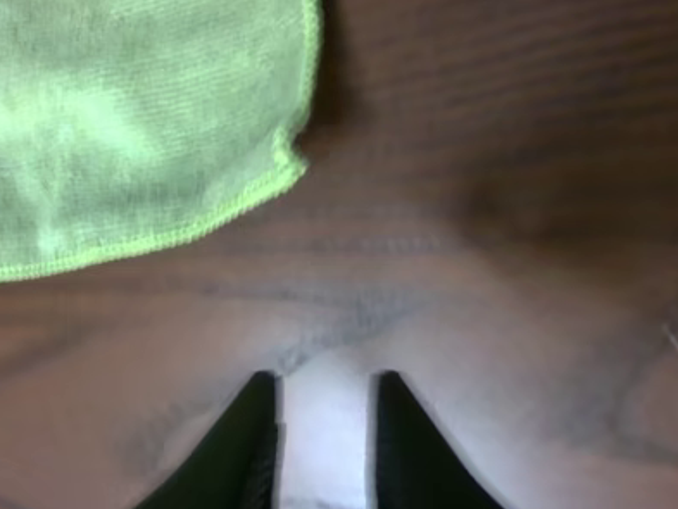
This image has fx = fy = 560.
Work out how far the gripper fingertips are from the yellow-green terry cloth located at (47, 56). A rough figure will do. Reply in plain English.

The gap from the gripper tips to the yellow-green terry cloth is around 6 inches.

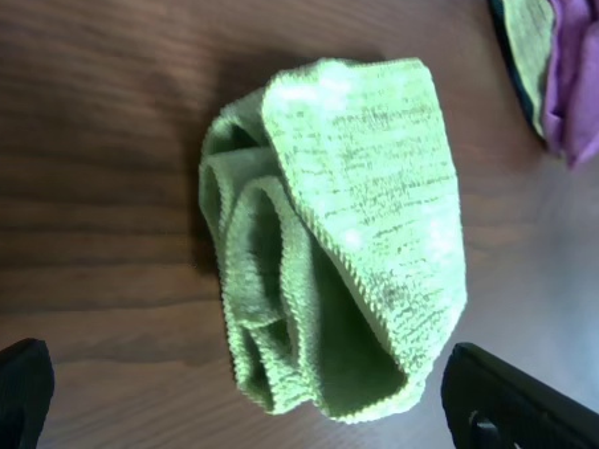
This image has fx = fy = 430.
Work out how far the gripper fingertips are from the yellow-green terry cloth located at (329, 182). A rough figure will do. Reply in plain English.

The gap from the gripper tips to the yellow-green terry cloth located at (329, 182) is around 3 inches.

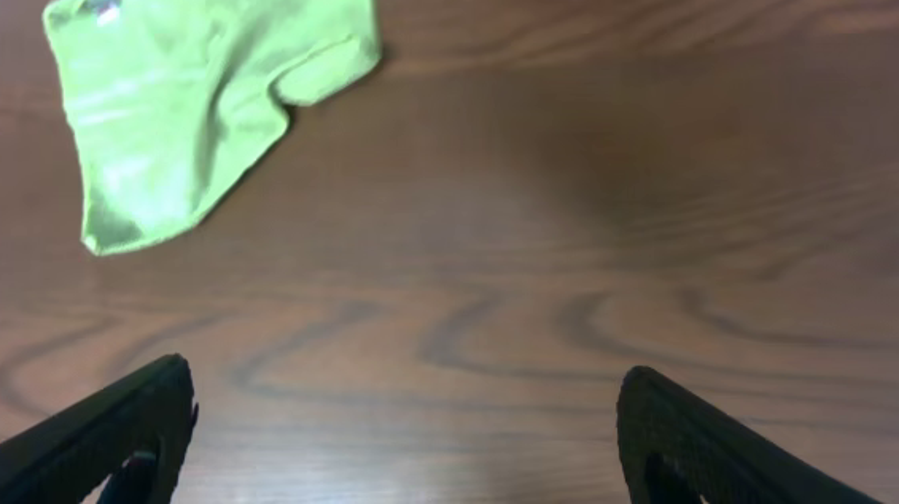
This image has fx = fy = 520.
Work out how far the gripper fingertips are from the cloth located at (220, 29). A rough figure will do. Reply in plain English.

The gap from the gripper tips to the cloth located at (220, 29) is around 17 inches.

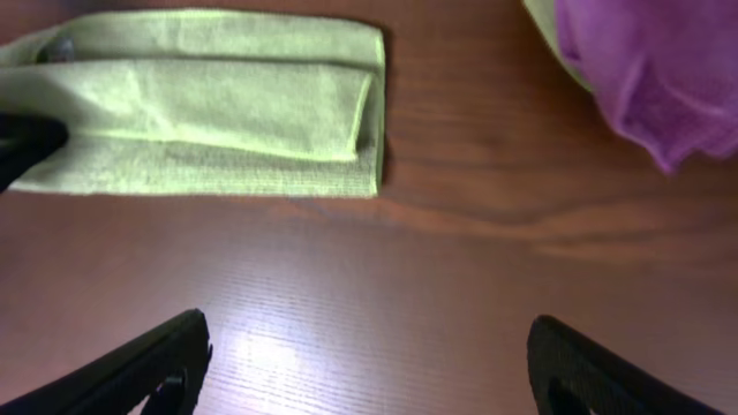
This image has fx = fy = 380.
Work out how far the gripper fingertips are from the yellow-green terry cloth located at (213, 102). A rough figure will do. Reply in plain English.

The gap from the gripper tips to the yellow-green terry cloth located at (213, 102) is around 8 inches.

